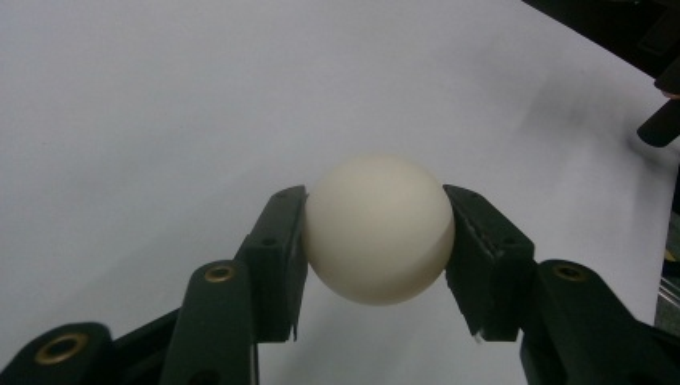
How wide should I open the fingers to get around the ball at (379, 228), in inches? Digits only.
1.3
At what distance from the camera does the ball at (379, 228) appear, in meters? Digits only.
0.070
